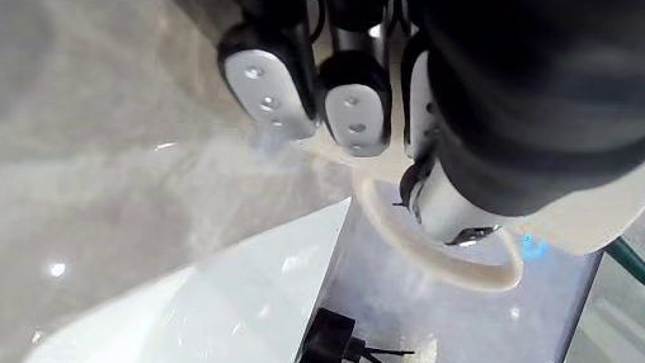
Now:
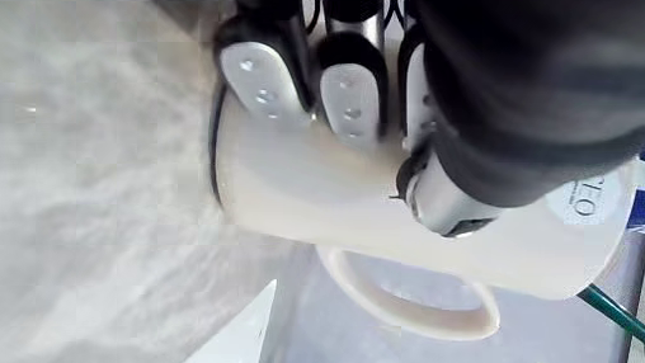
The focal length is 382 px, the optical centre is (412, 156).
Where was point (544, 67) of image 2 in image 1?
on the gripper
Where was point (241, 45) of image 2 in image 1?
moved
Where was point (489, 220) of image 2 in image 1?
on the gripper
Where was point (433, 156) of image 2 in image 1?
on the gripper
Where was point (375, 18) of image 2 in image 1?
on the gripper
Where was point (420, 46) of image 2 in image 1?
on the gripper
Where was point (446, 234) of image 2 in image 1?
on the gripper
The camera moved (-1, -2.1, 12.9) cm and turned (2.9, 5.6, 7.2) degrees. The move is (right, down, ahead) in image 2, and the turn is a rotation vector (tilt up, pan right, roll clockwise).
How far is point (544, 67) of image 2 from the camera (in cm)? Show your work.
Match in image 1: it moves with the camera, so can't triangulate
Estimated depth ≈ 5.8 cm
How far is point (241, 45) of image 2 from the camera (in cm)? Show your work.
Match in image 1: it moved, so can't triangulate
Estimated depth ≈ 8.7 cm
